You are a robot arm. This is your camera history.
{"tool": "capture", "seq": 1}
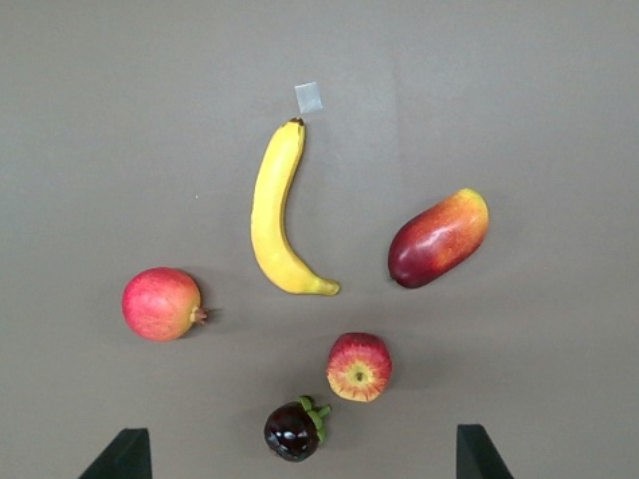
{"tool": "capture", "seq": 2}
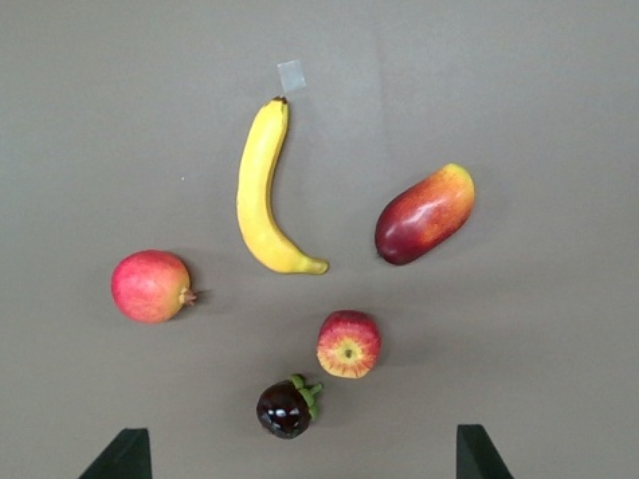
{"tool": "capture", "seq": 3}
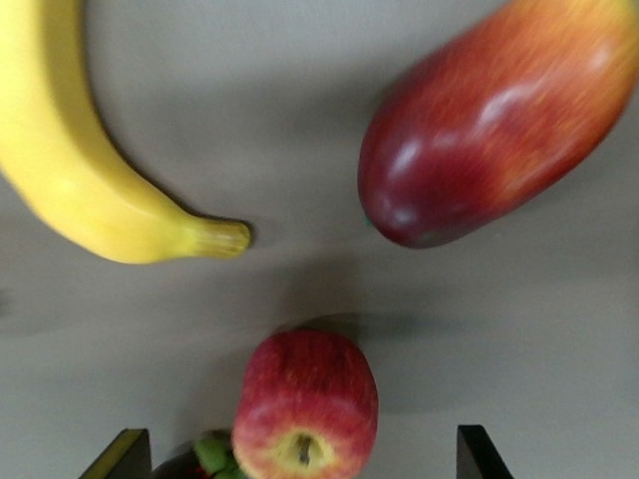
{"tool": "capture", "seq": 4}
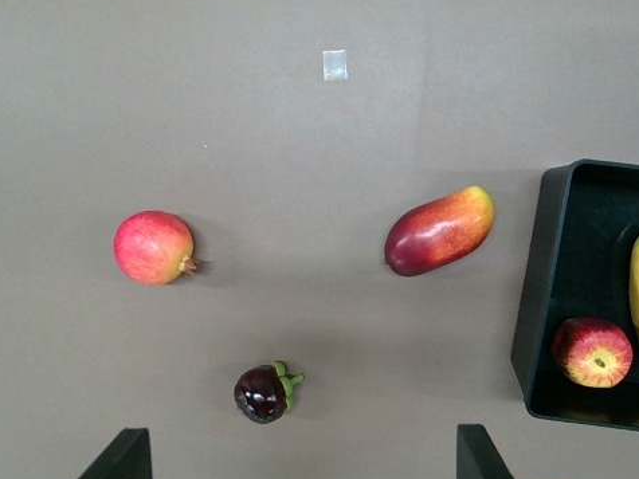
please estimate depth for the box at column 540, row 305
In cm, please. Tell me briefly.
Around 47.9cm.
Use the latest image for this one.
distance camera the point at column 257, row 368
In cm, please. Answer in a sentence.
Its depth is about 57.2cm.
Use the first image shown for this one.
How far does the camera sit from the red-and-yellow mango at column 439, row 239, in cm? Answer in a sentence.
It's about 50.3cm away.
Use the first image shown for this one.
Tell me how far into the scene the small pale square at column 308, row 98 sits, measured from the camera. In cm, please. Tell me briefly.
Roughly 55.6cm.
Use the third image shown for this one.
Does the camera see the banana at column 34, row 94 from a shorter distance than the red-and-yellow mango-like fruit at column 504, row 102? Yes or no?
no
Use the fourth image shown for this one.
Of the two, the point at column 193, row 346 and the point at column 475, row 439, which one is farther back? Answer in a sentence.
The point at column 193, row 346 is deeper.
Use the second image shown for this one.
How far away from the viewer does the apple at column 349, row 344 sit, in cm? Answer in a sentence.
The camera is 52.4cm from the apple at column 349, row 344.
